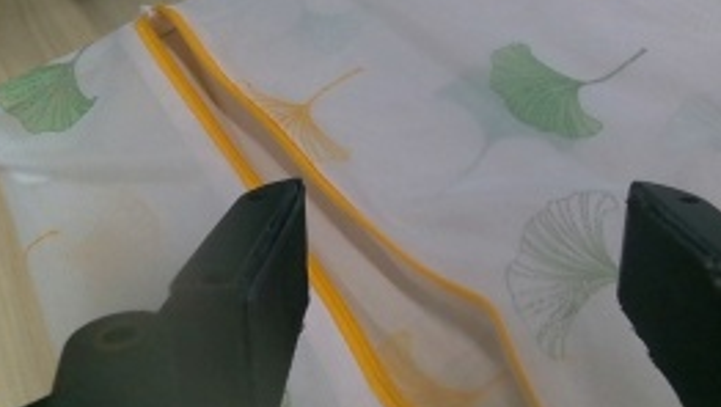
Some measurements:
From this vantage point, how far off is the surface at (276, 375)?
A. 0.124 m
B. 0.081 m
B

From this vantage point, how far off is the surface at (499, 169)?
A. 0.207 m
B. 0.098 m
A

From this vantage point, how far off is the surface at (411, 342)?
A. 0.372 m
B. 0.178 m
B

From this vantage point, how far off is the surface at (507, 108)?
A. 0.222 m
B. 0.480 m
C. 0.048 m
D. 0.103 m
A

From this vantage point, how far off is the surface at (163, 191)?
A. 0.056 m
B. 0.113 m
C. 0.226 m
C

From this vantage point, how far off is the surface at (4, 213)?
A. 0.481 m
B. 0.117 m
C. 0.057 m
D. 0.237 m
D

